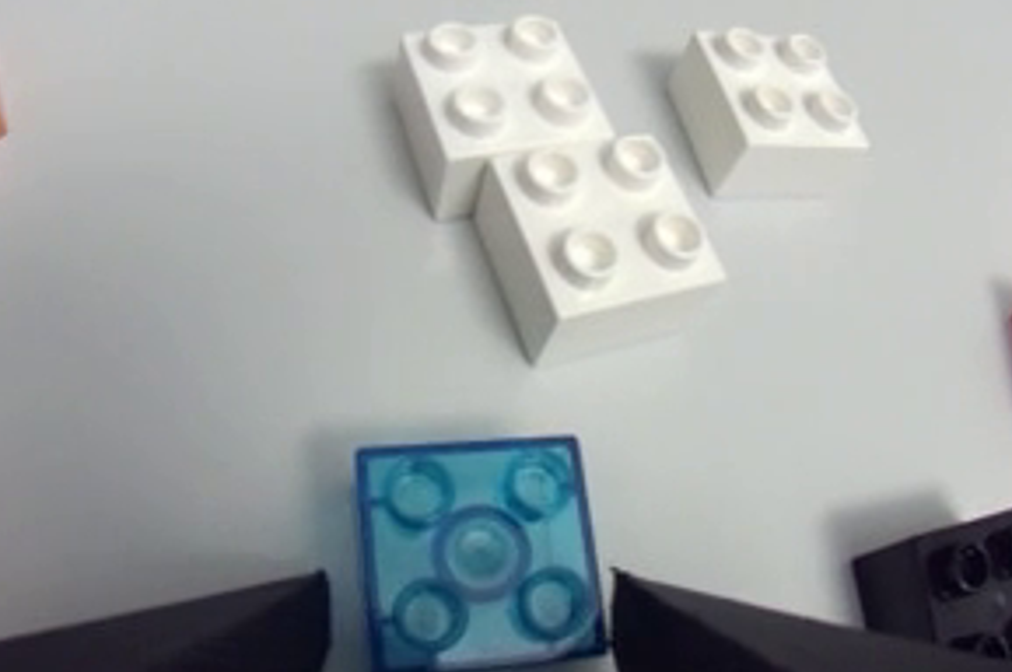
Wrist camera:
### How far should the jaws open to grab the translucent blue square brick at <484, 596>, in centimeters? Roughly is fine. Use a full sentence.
The real-world width of the translucent blue square brick at <484, 596> is close to 3 centimeters.

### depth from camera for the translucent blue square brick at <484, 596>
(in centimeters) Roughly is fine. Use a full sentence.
Relative to the camera, the translucent blue square brick at <484, 596> sits at a depth of 10 centimeters.

